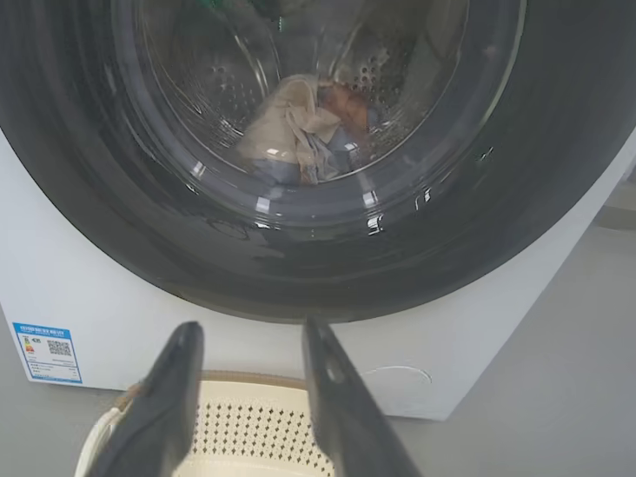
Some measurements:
The camera's distance to the spot at <555, 259> comes out to 446 millimeters.
The estimated depth of the basket at <248, 427> from the camera is 478 millimeters.
Judging by eye, the door at <56, 170> is 311 millimeters from the camera.
In the comparison between the spot at <379, 63> and the spot at <562, 25>, the closer to the camera is the spot at <562, 25>.
The camera is separated from the spot at <342, 248> by 385 millimeters.
The depth at the spot at <308, 247> is 384 millimeters.
The spot at <152, 140> lies at a distance from the spot at <379, 63> of about 230 millimeters.
